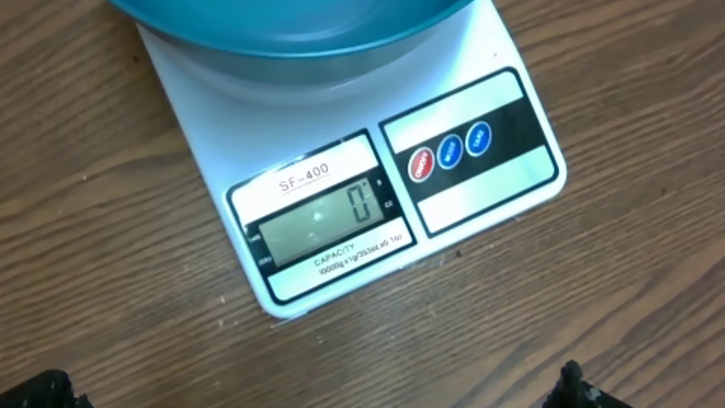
[request] Say the depth of pixel (65,14).
[reply] 0.231m
[request] Quick check: how far is pixel (62,168) from pixel (11,234)?
[reply] 0.038m
[request] Give me the depth of pixel (23,366).
[reply] 0.203m
[request] How far into the scene is pixel (62,168), counting from the camera?
[reply] 0.219m
[request] Depth reading at pixel (568,207)?
[reply] 0.246m
[request] So how far away from us is pixel (11,234) in this picture?
[reply] 0.212m
